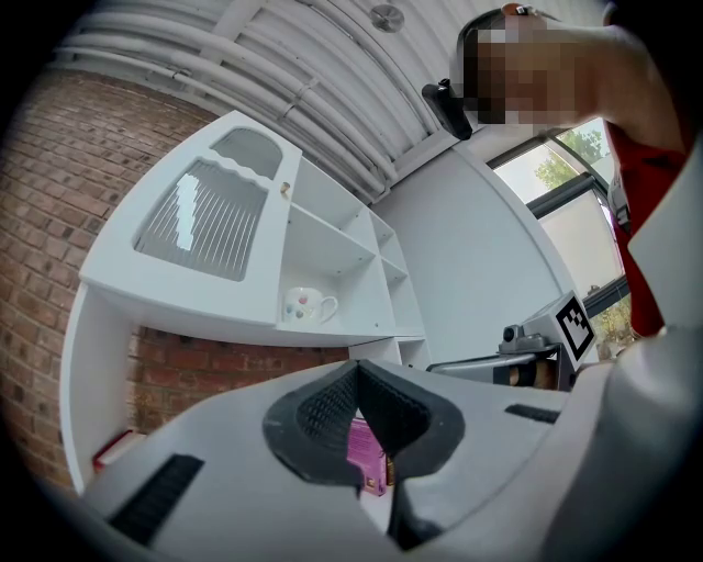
Find the cup and give the pixel. Don't guess: give "N/A" if it isn't shown.

308,303

Let me check the distance from the spot at 473,239 to the spot at 247,339. Use a full sentence.

The Euclidean distance from the spot at 473,239 to the spot at 247,339 measures 130.6 cm.

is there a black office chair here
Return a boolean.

False

Estimate the camera's range to the spot at 491,256. Use a full sentence.

The scene depth at the spot at 491,256 is 86.5 cm.

